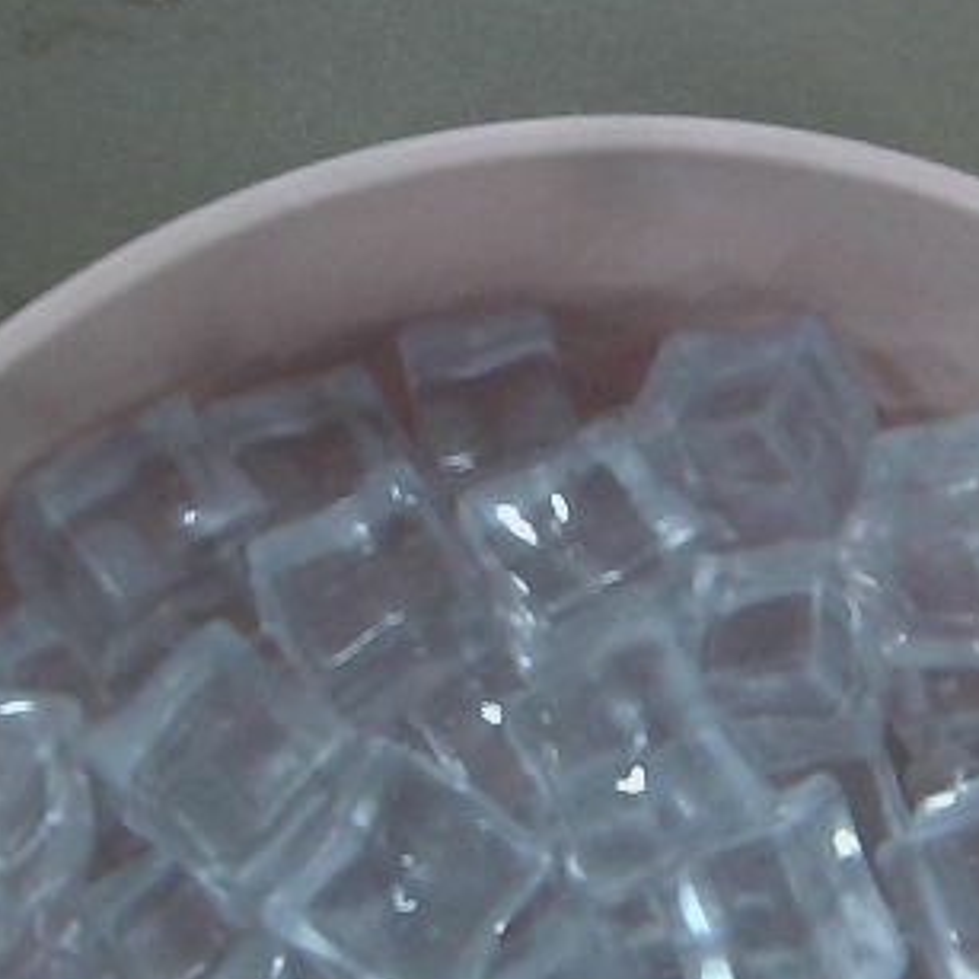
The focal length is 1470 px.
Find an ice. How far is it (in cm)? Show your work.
Pixel: (760, 419)
Opposite edges: (656, 446), (874, 418)
Span in the image = √((874 - 656)² + (446 - 418)²) = 220 px
Actual span ≈ 2.7 cm
Depth = focal length · actual span / span in the image = 1470 · 2.7 / 220 = 18.0 cm
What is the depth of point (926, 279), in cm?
16.1
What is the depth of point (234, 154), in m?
0.24
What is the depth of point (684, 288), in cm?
17.7
